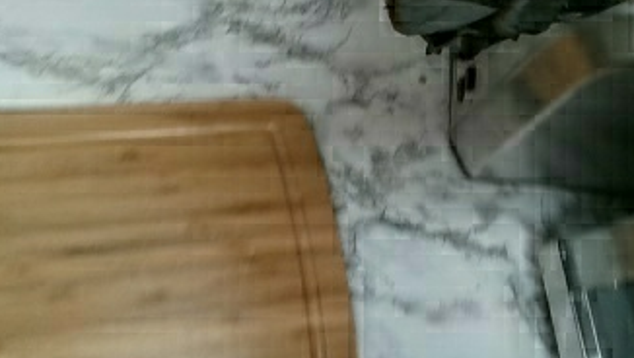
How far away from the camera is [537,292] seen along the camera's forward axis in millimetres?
379

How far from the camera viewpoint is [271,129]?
0.371m

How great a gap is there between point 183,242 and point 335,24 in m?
0.182

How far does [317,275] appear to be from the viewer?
34.9 centimetres

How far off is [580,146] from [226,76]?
0.222 metres

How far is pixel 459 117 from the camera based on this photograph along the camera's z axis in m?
0.359

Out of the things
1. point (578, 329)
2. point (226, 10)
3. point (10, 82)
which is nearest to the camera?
point (578, 329)

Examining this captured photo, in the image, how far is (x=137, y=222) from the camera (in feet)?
1.133

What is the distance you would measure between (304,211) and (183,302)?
0.084 m

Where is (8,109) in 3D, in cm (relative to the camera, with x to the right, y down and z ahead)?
(-17.8, -4.0, 35.8)

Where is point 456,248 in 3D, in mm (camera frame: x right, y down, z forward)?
(89, 44, 381)

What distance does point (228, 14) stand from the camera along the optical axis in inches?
16.05

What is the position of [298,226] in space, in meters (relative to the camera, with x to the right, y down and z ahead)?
(-0.011, 0.028, 0.355)

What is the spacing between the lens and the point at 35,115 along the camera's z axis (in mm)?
358

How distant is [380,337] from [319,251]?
2.50 inches

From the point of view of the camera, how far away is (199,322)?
33.4 centimetres

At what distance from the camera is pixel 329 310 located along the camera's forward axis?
1.131ft

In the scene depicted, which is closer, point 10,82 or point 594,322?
point 594,322

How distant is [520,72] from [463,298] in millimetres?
152

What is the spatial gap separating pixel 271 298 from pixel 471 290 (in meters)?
0.126

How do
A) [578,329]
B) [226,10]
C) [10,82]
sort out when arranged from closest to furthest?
[578,329]
[10,82]
[226,10]

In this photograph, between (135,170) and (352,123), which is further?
(352,123)

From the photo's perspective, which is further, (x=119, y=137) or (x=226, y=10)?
(x=226, y=10)
